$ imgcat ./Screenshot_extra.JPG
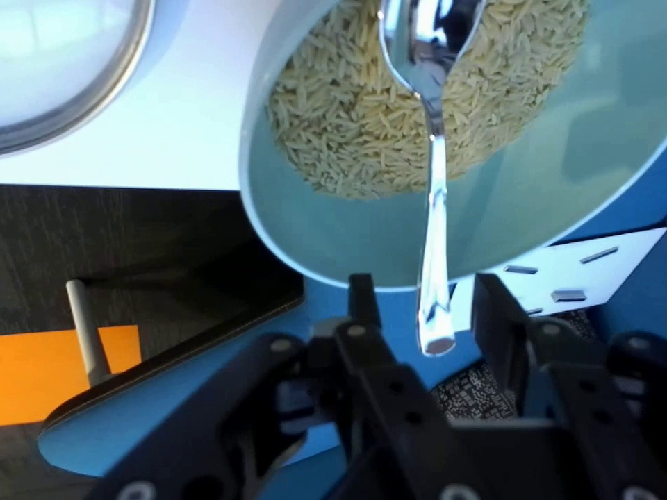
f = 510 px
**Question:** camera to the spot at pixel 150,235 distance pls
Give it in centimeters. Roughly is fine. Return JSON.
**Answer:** {"result_cm": 113}

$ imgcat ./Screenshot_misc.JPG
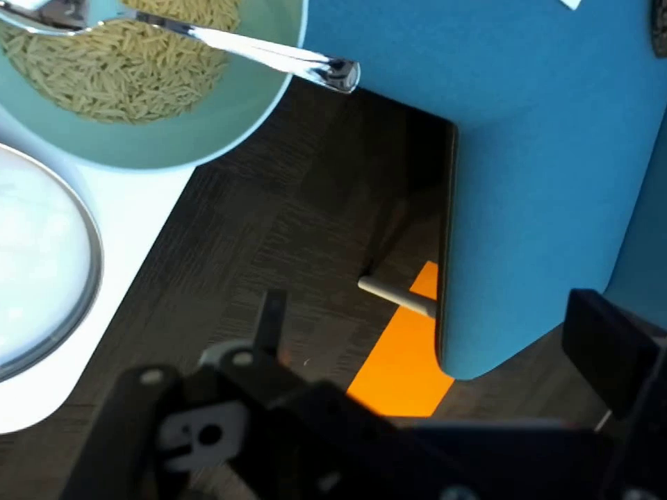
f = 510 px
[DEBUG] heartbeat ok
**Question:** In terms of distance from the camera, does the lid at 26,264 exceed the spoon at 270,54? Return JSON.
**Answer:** {"result": true}

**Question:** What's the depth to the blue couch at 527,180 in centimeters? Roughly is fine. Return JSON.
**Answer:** {"result_cm": 84}

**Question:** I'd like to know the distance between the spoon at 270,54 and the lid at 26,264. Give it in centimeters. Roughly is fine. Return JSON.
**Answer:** {"result_cm": 20}

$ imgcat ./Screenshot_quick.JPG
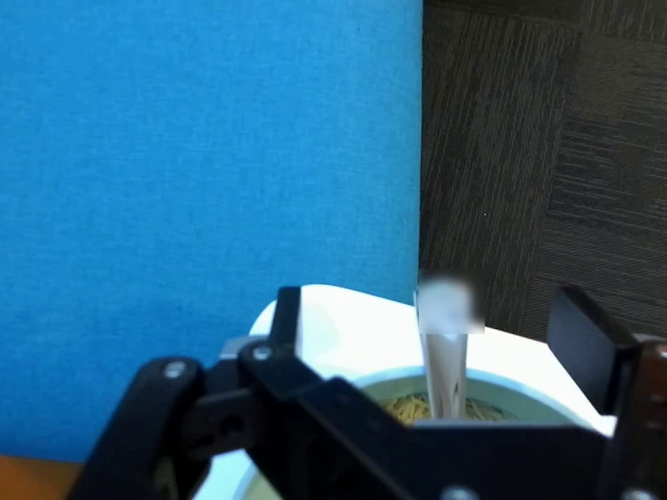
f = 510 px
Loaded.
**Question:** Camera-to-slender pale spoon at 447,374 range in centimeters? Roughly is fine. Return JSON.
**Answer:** {"result_cm": 15}

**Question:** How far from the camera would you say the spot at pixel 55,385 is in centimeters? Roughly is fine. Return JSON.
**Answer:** {"result_cm": 44}

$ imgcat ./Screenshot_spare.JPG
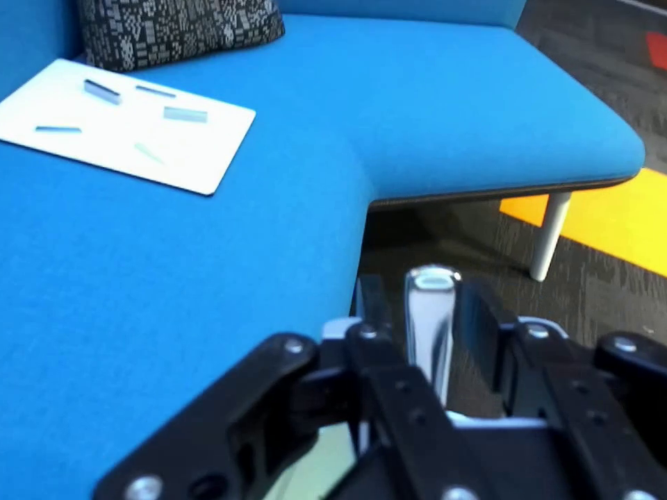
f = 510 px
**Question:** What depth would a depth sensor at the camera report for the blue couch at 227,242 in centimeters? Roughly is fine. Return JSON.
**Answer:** {"result_cm": 57}

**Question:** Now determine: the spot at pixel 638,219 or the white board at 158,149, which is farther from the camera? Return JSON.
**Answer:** {"result": "spot at pixel 638,219"}

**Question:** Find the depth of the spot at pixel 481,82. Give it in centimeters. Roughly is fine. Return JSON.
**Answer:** {"result_cm": 96}

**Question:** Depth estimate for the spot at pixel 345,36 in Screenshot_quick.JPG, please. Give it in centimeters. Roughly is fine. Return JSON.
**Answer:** {"result_cm": 46}

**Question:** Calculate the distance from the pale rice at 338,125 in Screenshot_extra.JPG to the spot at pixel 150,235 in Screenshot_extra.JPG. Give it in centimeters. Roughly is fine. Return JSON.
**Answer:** {"result_cm": 102}

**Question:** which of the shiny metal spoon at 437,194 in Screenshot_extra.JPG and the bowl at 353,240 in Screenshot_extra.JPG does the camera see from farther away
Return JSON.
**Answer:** {"result": "bowl"}

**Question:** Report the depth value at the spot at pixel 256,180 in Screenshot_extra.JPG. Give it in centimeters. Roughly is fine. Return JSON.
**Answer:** {"result_cm": 16}

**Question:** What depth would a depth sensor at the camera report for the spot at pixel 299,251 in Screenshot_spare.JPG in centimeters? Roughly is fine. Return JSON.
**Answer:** {"result_cm": 59}

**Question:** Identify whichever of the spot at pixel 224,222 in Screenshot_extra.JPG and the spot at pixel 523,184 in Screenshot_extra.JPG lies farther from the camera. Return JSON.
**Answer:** {"result": "spot at pixel 224,222 in Screenshot_extra.JPG"}

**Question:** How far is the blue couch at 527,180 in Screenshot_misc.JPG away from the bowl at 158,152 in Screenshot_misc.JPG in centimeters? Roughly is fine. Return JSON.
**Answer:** {"result_cm": 72}

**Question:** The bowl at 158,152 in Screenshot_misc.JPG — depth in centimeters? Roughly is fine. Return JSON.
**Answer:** {"result_cm": 26}

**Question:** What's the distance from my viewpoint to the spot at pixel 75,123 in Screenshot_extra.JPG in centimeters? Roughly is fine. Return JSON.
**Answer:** {"result_cm": 19}

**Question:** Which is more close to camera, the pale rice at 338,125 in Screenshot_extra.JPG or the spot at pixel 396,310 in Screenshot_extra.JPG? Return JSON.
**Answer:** {"result": "pale rice at 338,125 in Screenshot_extra.JPG"}

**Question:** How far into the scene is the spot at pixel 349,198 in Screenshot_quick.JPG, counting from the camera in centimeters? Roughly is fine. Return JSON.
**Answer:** {"result_cm": 46}

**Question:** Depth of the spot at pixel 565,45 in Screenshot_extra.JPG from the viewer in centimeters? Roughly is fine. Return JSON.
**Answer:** {"result_cm": 19}

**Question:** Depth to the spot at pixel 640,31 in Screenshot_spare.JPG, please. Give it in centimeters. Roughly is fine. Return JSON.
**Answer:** {"result_cm": 285}

